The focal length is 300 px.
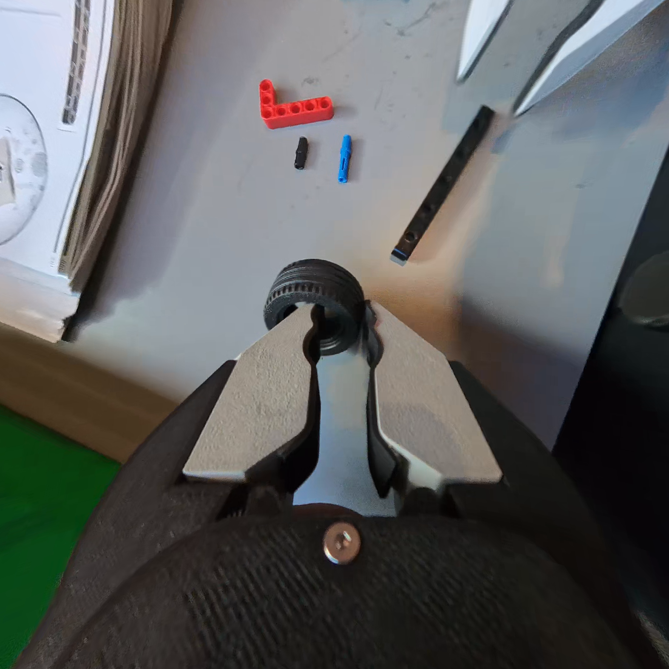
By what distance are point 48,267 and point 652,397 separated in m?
0.288

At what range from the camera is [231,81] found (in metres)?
0.178

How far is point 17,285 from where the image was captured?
0.615 ft

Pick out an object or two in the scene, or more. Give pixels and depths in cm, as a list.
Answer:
- black tyre [316,294]: 11.9 cm

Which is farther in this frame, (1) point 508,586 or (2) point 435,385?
(2) point 435,385

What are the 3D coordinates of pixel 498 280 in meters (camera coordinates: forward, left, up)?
(0.150, -0.084, 0.028)

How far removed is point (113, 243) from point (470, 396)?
8.29 inches

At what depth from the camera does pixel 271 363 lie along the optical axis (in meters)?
0.094

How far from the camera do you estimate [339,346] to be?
14.1 centimetres

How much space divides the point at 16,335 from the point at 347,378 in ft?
0.671

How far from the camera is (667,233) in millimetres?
124

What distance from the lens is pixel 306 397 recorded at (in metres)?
0.082

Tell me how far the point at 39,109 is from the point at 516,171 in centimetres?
25.7

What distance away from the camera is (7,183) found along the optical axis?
181 mm

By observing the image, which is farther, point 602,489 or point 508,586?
point 602,489

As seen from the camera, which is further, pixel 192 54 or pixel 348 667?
pixel 192 54

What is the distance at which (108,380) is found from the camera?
18.3 centimetres

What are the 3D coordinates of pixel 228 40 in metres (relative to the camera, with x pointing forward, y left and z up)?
(0.180, 0.062, 0.174)
